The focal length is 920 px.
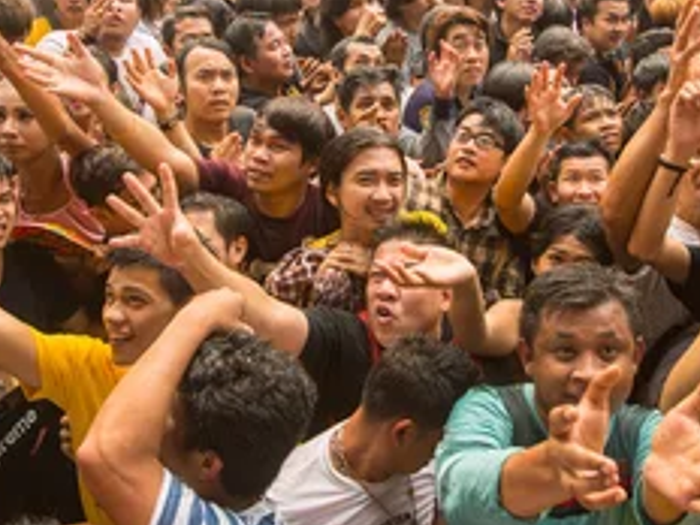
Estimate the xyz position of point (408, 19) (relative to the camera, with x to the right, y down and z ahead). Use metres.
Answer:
(0.34, -1.42, 5.22)

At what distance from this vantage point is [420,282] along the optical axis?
2.36 meters

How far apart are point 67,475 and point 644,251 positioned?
1.84 m

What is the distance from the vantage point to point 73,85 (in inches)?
118

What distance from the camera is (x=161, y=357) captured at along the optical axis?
6.30ft

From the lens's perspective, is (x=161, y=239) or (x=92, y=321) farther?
(x=92, y=321)

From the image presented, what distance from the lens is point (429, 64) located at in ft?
14.6

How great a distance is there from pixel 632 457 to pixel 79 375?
138cm

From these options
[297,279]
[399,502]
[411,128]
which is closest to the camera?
[399,502]

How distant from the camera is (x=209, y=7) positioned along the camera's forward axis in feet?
15.4

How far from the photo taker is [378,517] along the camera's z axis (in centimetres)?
219

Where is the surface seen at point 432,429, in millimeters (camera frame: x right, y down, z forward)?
(188, 367, 2109)

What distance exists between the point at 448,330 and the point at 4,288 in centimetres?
146

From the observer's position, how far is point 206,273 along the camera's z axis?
2390 mm

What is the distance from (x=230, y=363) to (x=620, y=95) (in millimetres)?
3463

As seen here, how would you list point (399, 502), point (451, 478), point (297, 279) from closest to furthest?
1. point (451, 478)
2. point (399, 502)
3. point (297, 279)

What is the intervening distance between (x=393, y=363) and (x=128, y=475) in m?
0.63

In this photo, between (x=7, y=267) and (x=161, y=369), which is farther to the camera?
(x=7, y=267)

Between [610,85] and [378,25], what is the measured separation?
4.16 ft

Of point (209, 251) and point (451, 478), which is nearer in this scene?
point (451, 478)

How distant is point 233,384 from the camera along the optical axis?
1975 mm

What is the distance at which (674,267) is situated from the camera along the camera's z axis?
2.93 metres

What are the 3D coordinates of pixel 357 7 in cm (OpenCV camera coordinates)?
(4, -138, 483)
